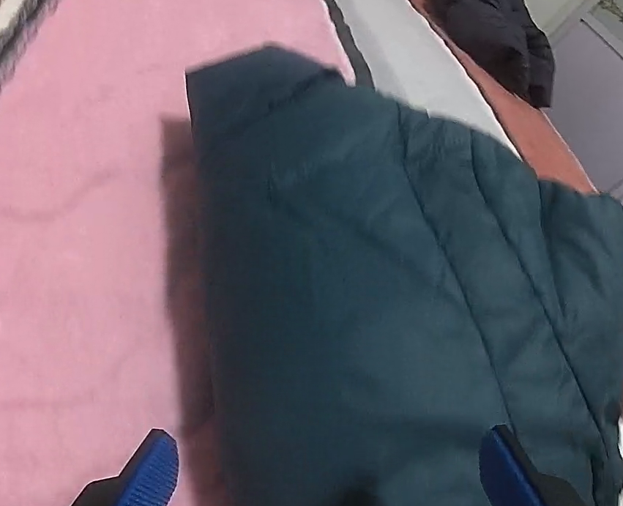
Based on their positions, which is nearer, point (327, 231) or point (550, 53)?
point (327, 231)

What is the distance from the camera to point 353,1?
714mm

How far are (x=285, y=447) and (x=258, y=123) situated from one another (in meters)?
0.154

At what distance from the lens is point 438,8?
0.976m

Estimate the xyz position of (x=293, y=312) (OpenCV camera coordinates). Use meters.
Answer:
(-0.007, 0.022, 0.170)

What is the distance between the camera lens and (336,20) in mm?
598

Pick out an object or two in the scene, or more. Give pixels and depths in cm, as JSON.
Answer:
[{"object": "striped fleece blanket", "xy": [39, 192], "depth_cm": 23.3}]

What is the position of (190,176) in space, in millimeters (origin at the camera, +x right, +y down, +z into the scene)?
(-82, -53, 300)

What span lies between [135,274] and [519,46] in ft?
3.080

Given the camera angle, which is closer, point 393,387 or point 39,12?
point 393,387

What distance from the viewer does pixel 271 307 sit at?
175 millimetres

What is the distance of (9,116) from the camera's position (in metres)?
0.248

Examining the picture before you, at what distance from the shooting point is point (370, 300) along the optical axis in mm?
168

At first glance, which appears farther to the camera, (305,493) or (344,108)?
(344,108)

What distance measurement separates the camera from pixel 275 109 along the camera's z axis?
0.739 ft

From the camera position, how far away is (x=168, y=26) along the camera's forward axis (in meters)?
0.387

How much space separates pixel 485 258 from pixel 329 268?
67 millimetres

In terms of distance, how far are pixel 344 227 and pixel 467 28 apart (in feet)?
3.082
